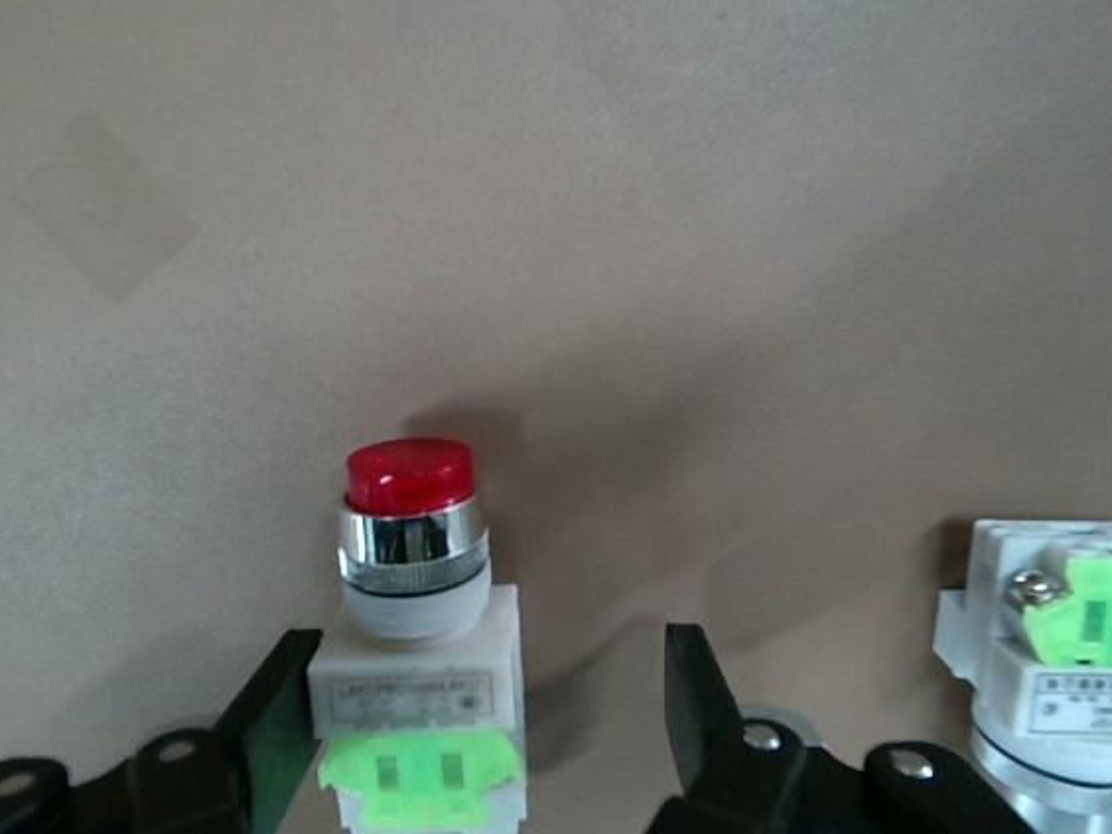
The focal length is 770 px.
[request] Before I do anything, I need to know how wide the red cap is. No need to be exact. Tell me briefly.
[reply] Approximately 2 cm.
[request] Can you tell how far the red cap is from the camera? No need to be exact. Tell me briefly.
[reply] 14 cm.
